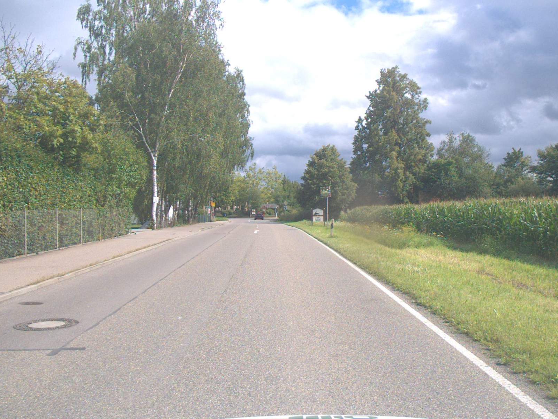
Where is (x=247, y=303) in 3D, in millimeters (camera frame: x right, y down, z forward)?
(-505, 1426, 8994)

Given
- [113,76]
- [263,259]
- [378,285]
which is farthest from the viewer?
[113,76]

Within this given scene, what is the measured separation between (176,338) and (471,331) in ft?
11.9

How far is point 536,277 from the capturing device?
12823mm

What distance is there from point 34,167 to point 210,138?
2269 centimetres

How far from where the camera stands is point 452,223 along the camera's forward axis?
28805mm

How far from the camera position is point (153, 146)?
38.9 m

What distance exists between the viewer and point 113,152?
2393 cm

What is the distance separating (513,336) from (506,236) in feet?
54.3

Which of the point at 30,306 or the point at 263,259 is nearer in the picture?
the point at 30,306

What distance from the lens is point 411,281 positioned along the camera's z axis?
10.9m

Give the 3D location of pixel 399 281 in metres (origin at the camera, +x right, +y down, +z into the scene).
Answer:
(2.41, 1.37, 11.14)

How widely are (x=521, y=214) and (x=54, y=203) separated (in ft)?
53.8

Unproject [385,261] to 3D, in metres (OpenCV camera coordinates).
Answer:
(2.89, 1.33, 15.12)

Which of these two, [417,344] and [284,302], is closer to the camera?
[417,344]

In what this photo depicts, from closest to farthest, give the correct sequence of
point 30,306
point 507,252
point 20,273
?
point 30,306
point 20,273
point 507,252

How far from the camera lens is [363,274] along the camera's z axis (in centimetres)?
1296

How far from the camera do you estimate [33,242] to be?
17.5 meters

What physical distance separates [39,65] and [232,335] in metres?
17.5

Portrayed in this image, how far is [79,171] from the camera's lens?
20814 mm

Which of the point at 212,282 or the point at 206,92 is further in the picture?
the point at 206,92

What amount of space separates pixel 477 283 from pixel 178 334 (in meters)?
6.36

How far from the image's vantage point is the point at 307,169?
7791cm
